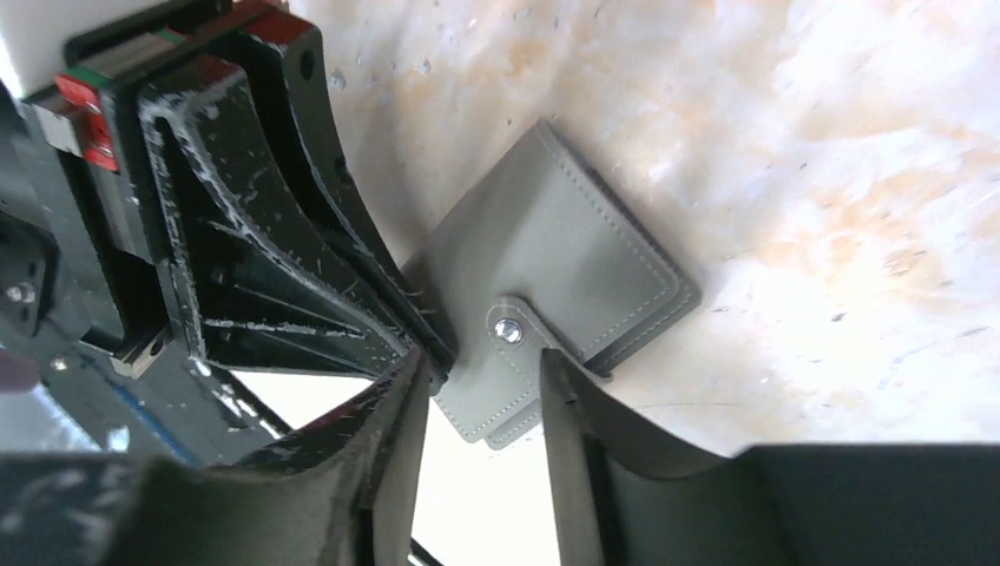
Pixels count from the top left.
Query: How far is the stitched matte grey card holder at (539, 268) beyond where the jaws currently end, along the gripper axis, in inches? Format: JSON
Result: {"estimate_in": 1.4}
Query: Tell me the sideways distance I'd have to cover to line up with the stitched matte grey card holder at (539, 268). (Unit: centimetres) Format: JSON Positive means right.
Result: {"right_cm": 1.7}
